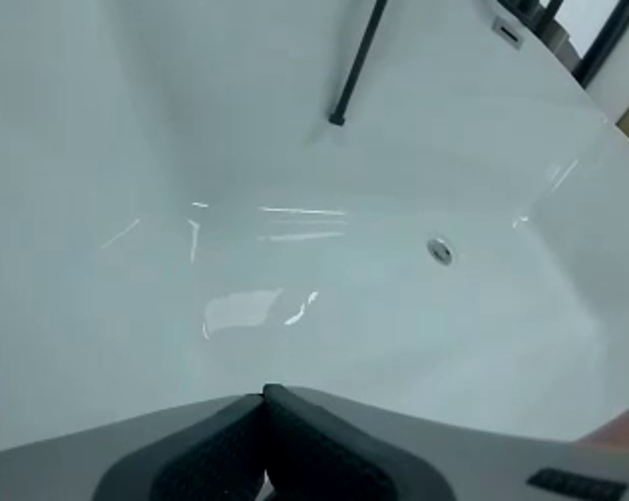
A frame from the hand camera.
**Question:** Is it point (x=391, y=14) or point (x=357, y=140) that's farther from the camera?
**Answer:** I'd go with point (x=357, y=140).

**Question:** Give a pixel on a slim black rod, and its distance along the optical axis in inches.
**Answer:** (x=373, y=22), 13.6 inches

